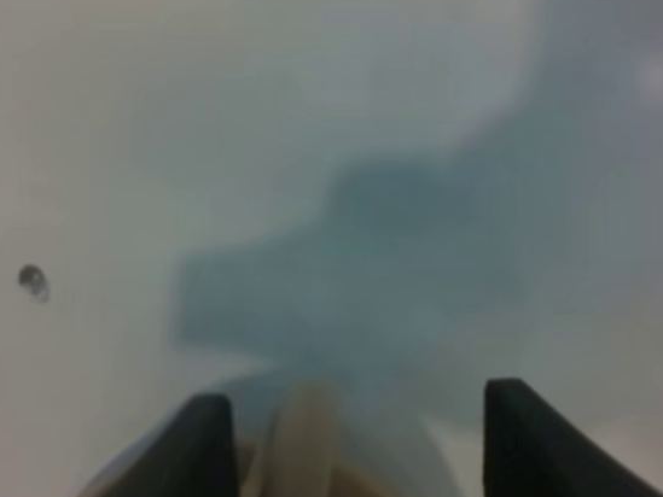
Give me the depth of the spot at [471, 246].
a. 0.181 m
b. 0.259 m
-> a
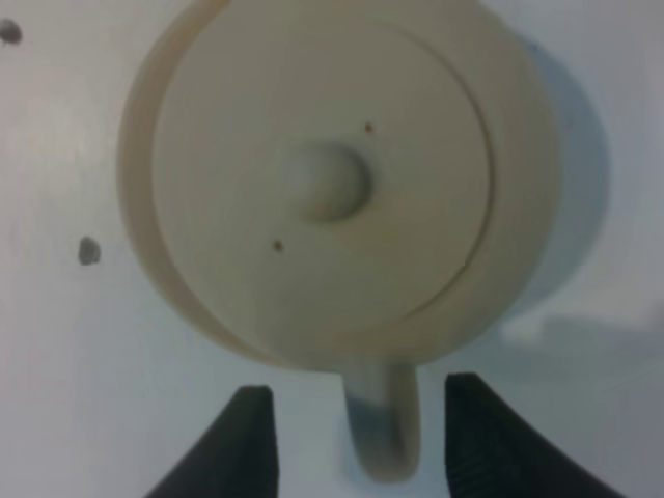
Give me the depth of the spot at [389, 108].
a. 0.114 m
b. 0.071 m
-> a
